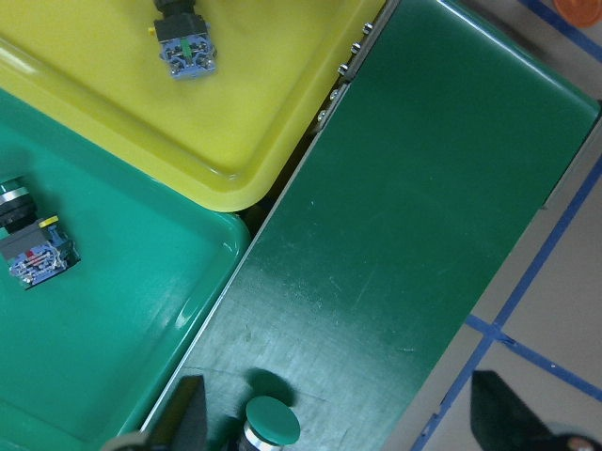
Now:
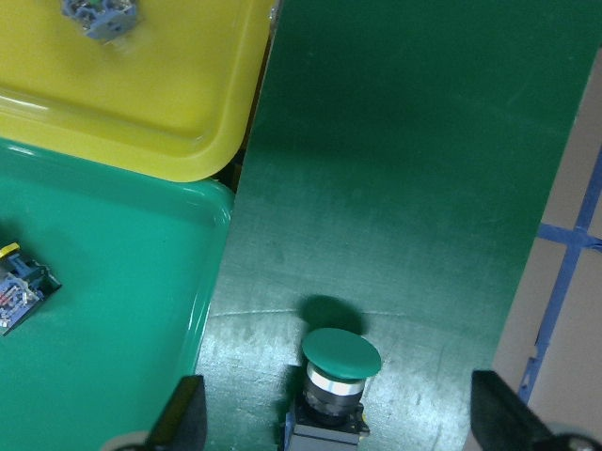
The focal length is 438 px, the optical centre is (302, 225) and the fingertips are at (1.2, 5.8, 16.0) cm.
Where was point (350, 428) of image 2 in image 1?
out of view
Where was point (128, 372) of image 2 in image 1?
[112, 346]
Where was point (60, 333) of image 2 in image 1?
[67, 298]
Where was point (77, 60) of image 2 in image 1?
[155, 88]
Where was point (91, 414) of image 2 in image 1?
[70, 372]
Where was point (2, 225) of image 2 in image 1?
[47, 196]
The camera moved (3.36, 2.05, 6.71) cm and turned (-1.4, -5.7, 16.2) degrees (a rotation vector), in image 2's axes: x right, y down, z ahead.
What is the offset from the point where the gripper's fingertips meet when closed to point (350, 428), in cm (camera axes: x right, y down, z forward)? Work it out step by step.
Same point in image 1: out of view, so can't triangulate
Estimated depth ≈ 21.4 cm
Right of the camera = (x - centre x) * depth / focal length = (350 - 302) * 21.4 / 438 = 2.3 cm
Down from the camera = (y - centre y) * depth / focal length = (428 - 225) * 21.4 / 438 = 9.9 cm
Offset = (right, down, depth) - fingertips = (2.3, 9.9, 21.4) - (1.2, 5.8, 16.0) = (1.1, 4.1, 5.4) cm
Would closing now pinch that exact spot? no
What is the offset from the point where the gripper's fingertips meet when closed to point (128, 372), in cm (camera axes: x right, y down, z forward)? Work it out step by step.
Same point in image 1: (112, 346)
Lens distortion: small
Corrected for the turn = (112, 346) rotated by (1.4, 5.7, -16.2) degrees = (200, 371)
Parallax in x = 200 - 128 = 72 px
Pixels from centre = 200 - 302 = -102 px
Depth = (focal length * move right - pixels from centre * move ahead) / parallax = (438 * 3.36 - (-102) * 6.71) / 72 = (1471.68 - (-684.42)) / 72 = 2156.1 / 72 = 29.9 cm
Right of the camera = (x - centre x) * depth / focal length = (128 - 302) * 29.9 / 438 = -11.9 cm
Down from the camera = (y - centre y) * depth / focal length = (372 - 225) * 29.9 / 438 = 10.0 cm
Offset = (right, down, depth) - fingertips = (-11.9, 10.0, 29.9) - (1.2, 5.8, 16.0) = (-13.1, 4.2, 13.9) cm
Would closing now pinch that exact spot? no
